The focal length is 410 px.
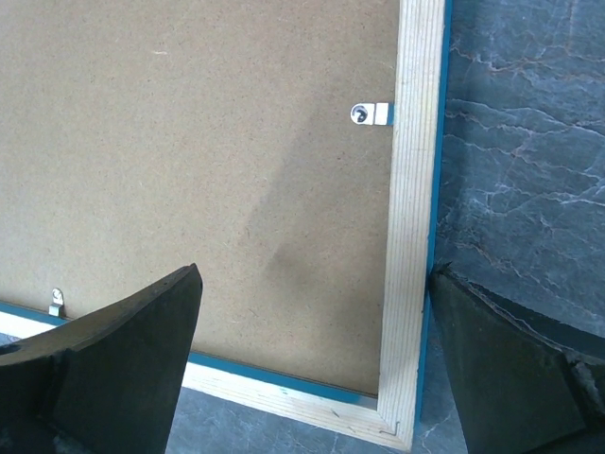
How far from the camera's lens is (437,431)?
0.556 feet

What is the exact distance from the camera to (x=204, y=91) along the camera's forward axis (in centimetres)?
18.0

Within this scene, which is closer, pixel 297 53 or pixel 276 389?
pixel 297 53

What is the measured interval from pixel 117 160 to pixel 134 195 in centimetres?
2.0

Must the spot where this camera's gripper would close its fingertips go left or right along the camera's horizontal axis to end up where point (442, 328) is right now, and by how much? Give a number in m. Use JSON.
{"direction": "right", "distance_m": 0.041}

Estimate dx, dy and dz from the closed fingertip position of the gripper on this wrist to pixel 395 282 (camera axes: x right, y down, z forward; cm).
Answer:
(3.0, 0.3, 0.1)

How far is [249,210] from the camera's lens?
18.0 cm

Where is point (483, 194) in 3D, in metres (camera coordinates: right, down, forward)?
(0.067, -0.012, 0.147)

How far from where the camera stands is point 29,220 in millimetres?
243

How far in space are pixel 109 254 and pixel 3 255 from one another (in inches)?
3.61

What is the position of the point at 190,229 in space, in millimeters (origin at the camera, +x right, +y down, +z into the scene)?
(-53, 1, 195)

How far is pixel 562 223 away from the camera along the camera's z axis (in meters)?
0.14

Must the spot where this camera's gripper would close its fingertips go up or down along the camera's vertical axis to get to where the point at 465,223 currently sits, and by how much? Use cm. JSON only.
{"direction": "up", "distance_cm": 1.9}

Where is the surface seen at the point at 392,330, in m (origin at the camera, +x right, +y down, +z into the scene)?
(0.035, 0.040, 0.155)

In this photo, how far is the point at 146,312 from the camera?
0.10 m

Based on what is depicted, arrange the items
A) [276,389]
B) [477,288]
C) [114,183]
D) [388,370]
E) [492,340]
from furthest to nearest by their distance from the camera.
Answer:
[114,183]
[276,389]
[388,370]
[477,288]
[492,340]

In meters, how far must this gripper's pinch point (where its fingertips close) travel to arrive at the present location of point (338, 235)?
0.02

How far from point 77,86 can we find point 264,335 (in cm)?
15.6

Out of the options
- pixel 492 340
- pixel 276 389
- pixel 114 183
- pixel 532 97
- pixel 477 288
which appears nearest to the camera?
pixel 492 340

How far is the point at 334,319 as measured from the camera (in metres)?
0.17

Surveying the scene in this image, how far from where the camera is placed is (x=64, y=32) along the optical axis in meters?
0.21

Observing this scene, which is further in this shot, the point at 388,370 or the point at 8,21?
the point at 8,21

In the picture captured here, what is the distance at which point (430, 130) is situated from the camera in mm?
137

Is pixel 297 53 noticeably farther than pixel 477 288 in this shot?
Yes

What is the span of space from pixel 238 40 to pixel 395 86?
0.237 ft

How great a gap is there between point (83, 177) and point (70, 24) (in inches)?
2.98

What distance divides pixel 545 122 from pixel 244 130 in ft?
0.38
